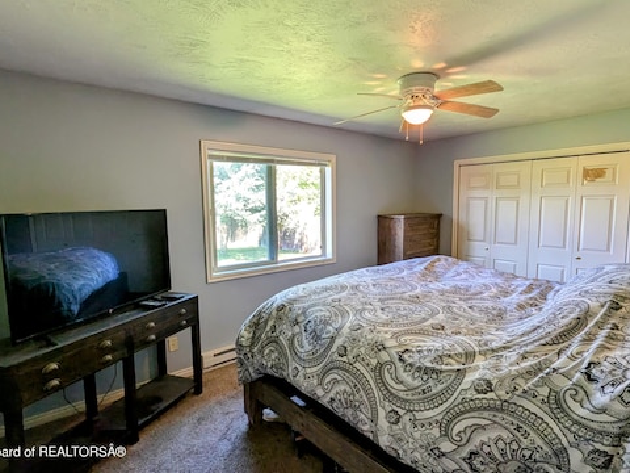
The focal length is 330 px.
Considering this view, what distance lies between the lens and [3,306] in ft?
6.83

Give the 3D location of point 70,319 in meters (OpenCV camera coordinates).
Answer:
(-1.33, 0.46, 1.88)

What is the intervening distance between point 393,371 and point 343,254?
8.37 feet

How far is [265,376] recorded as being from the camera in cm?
212

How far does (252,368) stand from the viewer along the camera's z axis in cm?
211

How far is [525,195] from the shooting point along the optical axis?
364cm

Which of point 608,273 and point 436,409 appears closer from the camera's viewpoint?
point 436,409

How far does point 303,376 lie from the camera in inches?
70.1

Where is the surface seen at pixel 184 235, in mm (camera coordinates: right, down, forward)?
(-1084, -5, 2835)

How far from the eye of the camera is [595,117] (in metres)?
3.10

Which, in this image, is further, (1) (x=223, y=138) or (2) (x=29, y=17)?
(1) (x=223, y=138)

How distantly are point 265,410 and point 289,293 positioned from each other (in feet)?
3.02

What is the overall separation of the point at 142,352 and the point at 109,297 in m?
0.75

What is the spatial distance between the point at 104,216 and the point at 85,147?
2.00ft

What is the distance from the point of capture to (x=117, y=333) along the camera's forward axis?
1.98 metres

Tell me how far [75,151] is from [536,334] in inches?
114

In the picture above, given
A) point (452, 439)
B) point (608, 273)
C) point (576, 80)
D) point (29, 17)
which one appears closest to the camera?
point (452, 439)

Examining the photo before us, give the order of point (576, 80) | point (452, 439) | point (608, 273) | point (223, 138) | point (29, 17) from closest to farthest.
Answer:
point (452, 439)
point (29, 17)
point (608, 273)
point (576, 80)
point (223, 138)

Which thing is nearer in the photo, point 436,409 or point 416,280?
point 436,409

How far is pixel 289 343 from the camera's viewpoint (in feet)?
6.25

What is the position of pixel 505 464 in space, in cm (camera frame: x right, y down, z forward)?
(64, 76, 109)

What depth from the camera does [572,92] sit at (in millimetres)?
2475

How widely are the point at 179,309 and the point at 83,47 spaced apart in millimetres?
1640
